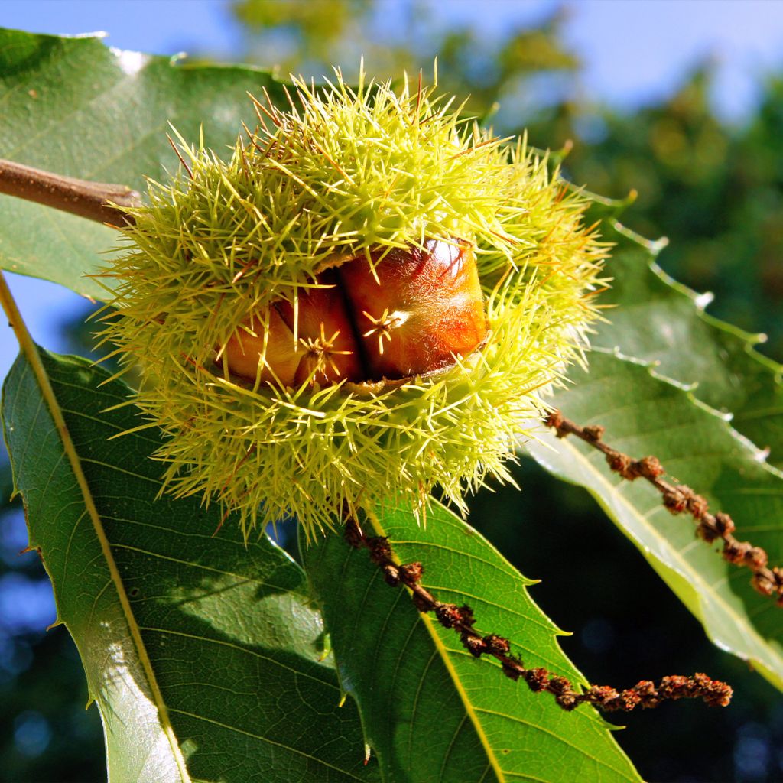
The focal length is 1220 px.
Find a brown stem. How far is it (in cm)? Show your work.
Position in the image: (511, 661)
Endpoints: (346, 535), (724, 705)
Apparent size = sqrt((724 - 346)^2 + (705 - 535)^2) = 414 px
Real size ≈ 6.4 cm
Distance = focal length * real size / apparent size = 1220 * 6.4 / 414 = 18.9 cm
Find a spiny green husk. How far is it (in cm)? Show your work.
Position in the image: (320, 226)
Endpoints: (135, 398), (582, 199)
Apparent size = sqrt((582 - 135)^2 + (398 - 199)^2) = 489 px
Real size ≈ 7.2 cm
Distance = focal length * real size / apparent size = 1220 * 7.2 / 489 = 18.0 cm
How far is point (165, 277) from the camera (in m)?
0.177
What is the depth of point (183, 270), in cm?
17.8
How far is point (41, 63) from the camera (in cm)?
23.7
